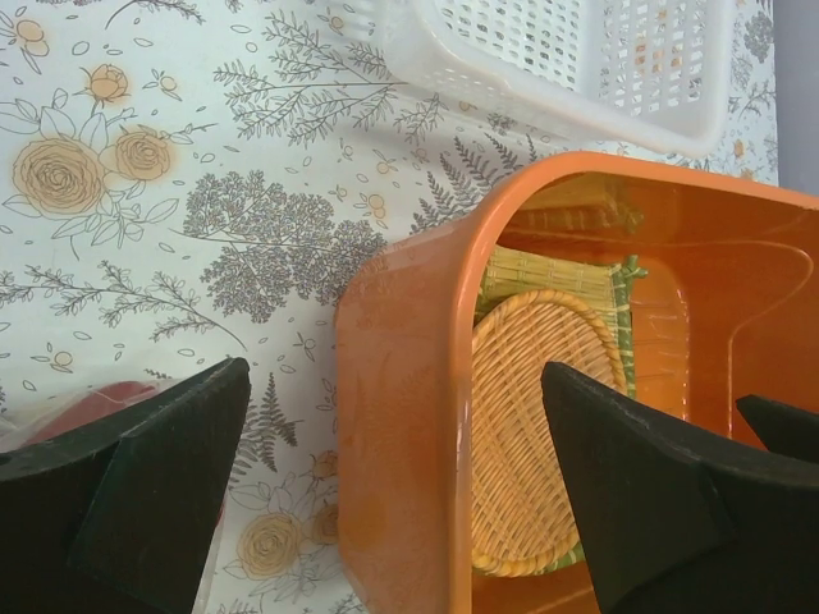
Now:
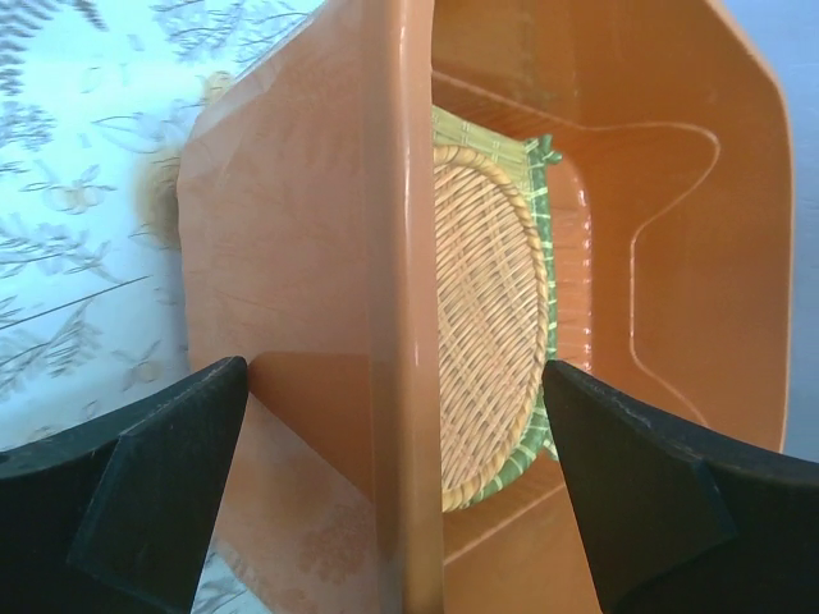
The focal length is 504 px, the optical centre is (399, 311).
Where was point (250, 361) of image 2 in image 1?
moved
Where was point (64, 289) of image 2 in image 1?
hidden
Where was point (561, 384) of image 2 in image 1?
on the gripper
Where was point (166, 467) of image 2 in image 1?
on the gripper
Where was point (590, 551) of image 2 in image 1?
on the gripper
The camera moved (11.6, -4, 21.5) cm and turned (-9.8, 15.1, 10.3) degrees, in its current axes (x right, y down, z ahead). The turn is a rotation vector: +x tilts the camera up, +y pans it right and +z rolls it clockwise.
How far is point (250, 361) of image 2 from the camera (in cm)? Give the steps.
In image 1: it moved, so can't triangulate
Depth by eye ≈ 14.5 cm
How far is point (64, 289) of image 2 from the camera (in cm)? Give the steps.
In image 1: hidden, so can't triangulate
Depth by eye ≈ 19.4 cm
